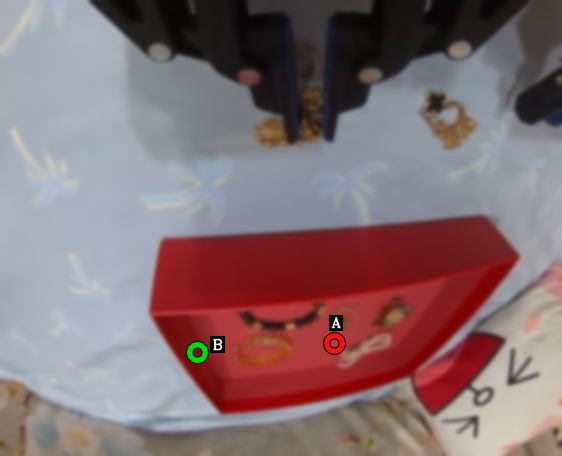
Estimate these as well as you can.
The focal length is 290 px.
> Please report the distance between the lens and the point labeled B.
As far as I can tell, the point labeled B is 0.223 metres from the camera.
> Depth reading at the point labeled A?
The distance from the camera to the point labeled A comes out to 0.290 metres.
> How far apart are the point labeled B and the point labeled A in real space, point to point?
The distance separating the point labeled B and the point labeled A is roughly 0.144 metres.
